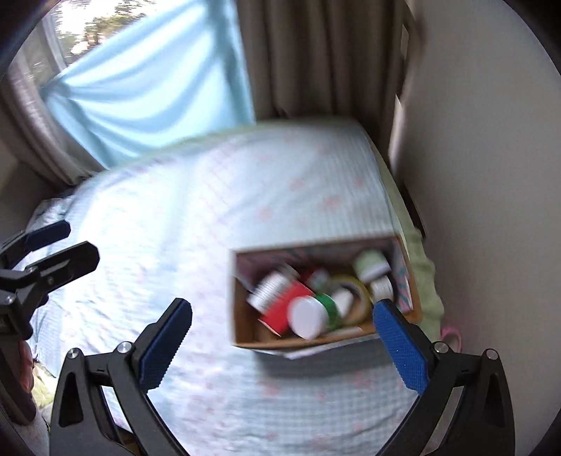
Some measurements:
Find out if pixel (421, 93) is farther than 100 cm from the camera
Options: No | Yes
No

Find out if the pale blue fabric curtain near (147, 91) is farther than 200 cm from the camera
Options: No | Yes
No

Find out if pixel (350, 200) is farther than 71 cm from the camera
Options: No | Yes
No

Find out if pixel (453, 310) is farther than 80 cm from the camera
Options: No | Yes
No

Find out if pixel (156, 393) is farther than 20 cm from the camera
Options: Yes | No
Yes

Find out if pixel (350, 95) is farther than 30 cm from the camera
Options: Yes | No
Yes

